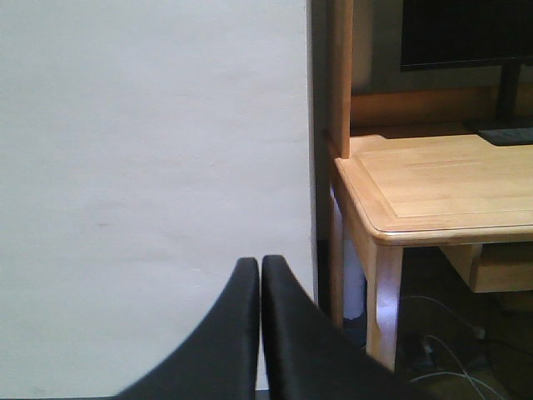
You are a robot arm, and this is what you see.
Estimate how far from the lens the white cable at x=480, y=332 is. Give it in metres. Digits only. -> 1.295
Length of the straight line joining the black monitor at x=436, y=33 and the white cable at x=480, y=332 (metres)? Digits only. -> 0.956
